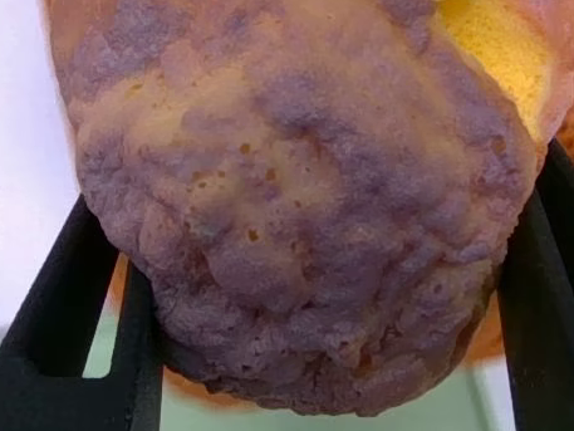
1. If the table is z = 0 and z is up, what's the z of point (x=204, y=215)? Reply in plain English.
It's 0.212 meters up.
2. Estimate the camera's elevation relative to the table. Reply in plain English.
It's 0.295 meters up.
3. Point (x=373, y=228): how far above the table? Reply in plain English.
Its height is 0.204 meters.
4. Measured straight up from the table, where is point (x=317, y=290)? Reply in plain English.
Its height is 0.202 meters.
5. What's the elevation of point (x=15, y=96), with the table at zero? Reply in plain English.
Its height is 0.000 meters.
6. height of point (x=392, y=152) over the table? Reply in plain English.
It's 0.208 meters up.
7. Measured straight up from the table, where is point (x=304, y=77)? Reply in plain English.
It's 0.213 meters up.
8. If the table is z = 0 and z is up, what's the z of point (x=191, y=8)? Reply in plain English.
Its height is 0.212 meters.
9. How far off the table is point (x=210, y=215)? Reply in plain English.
Its height is 0.212 meters.
